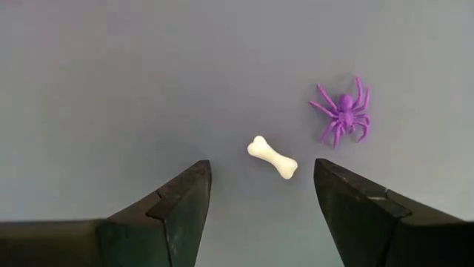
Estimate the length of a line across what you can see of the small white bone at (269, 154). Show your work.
Real span: about 2.4 cm
Edges: (252, 142), (293, 172)
Span in the image = sqrt((293 - 252)^2 + (172 - 142)^2) = 51 px
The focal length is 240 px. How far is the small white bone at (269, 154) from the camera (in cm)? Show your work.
Distance from the camera = focal length * real span / span in the image = 240 * 2.4 / 51 = 11.3 cm
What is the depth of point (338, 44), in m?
0.106
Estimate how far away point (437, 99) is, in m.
0.119
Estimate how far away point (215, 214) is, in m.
0.111
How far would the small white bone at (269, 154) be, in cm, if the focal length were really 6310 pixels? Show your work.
Distance from the camera = focal length * real span / span in the image = 6310 * 2.4 / 51 = 296.9 cm
